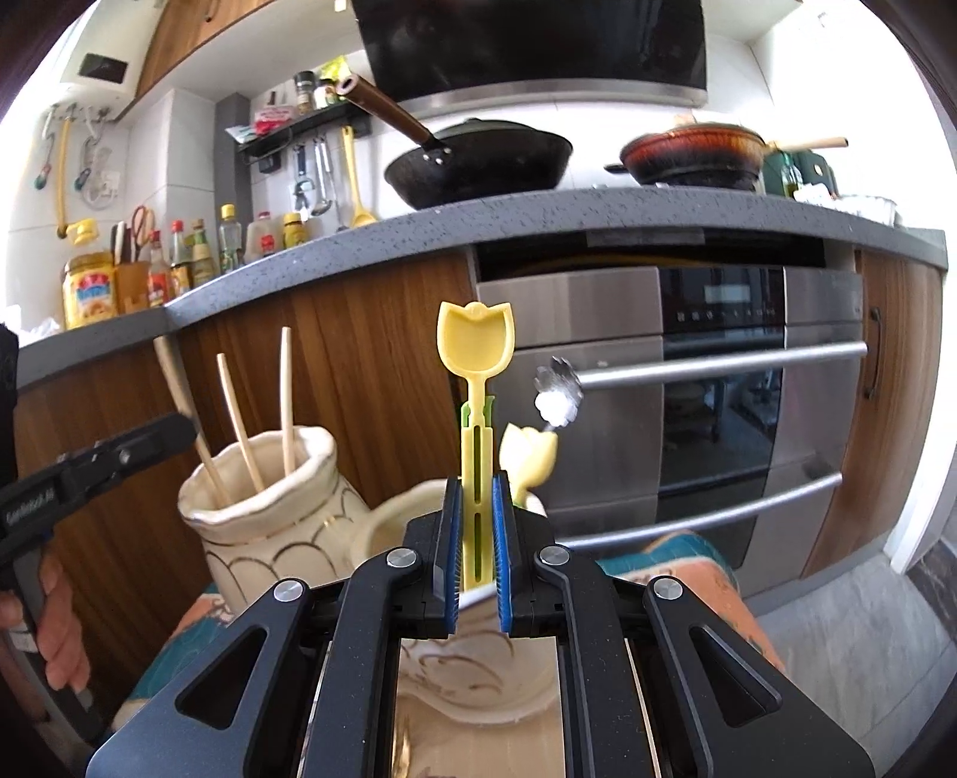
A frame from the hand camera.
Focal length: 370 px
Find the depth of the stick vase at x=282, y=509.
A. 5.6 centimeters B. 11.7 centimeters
B
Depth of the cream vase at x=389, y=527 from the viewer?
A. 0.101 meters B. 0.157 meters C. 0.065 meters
B
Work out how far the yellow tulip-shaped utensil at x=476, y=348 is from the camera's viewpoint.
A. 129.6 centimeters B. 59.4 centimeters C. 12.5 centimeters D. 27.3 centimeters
C
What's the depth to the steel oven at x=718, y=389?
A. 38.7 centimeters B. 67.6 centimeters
A
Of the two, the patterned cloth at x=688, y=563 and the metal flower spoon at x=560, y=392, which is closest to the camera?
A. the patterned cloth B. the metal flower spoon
B
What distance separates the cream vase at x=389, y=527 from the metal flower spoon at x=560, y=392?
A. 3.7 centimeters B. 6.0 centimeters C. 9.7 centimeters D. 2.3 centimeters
C
